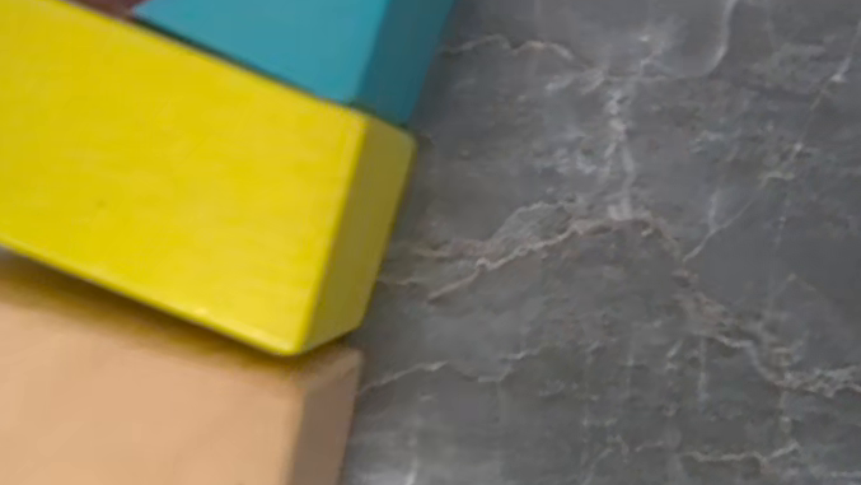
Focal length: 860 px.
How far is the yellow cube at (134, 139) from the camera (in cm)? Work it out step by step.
True span ≈ 2.9 cm
Opposite edges: (81, 275), (173, 41)
Apparent span = √((173 − 81)² + (275 − 41)²) = 251 px
Distance from the camera = focal length × true span ÷ apparent span = 860 × 2.9 ÷ 251 = 9.9 cm
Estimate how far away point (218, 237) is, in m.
0.105
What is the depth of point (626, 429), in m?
0.134
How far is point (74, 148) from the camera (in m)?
0.105
